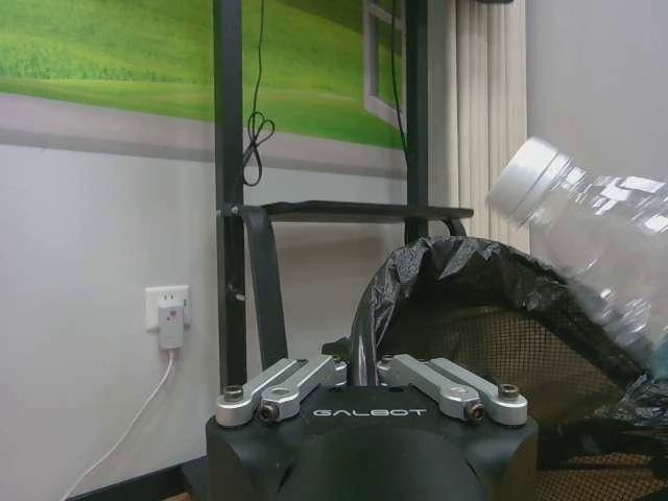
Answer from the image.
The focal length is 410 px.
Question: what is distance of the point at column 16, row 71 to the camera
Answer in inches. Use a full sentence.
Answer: Looking through the camera, the point at column 16, row 71 is about 26.6 in away.

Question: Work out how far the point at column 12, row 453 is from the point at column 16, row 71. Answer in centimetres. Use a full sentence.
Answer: As the crow flies, the point at column 12, row 453 to the point at column 16, row 71 is 64.4 cm.

